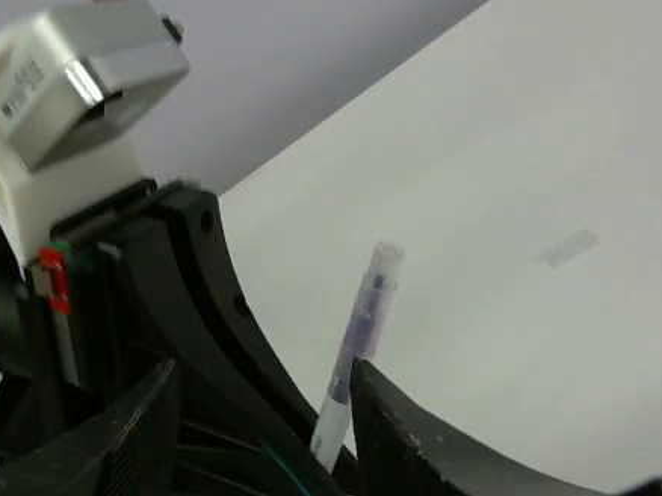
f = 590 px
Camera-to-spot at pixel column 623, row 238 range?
0.468 meters
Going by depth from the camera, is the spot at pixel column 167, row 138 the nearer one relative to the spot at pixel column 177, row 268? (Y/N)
N
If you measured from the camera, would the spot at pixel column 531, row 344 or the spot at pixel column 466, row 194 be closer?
the spot at pixel column 531, row 344
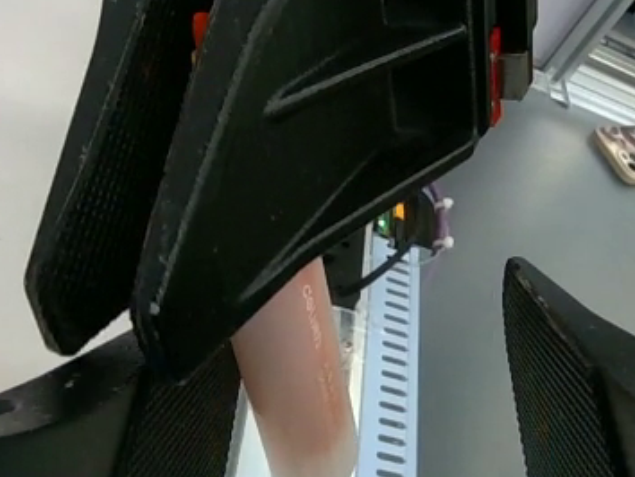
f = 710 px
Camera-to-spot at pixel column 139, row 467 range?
0.087 meters
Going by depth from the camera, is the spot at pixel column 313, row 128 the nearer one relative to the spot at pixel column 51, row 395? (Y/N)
N
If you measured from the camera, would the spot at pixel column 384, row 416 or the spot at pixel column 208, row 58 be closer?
the spot at pixel column 208, row 58
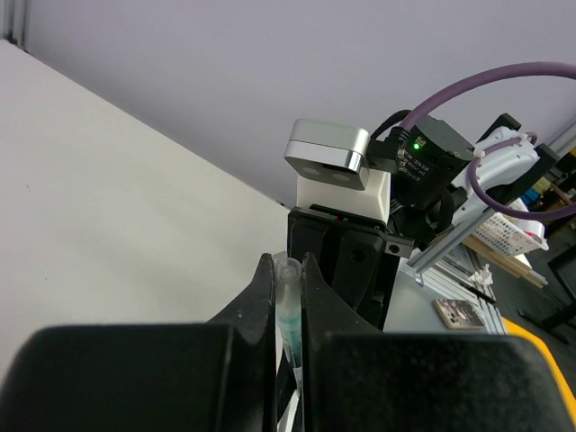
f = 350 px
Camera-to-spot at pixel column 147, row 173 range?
0.622 meters
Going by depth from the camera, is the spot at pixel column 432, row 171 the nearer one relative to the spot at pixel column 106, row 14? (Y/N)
Y
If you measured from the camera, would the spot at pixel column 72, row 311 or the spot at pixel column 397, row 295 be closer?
the spot at pixel column 72, row 311
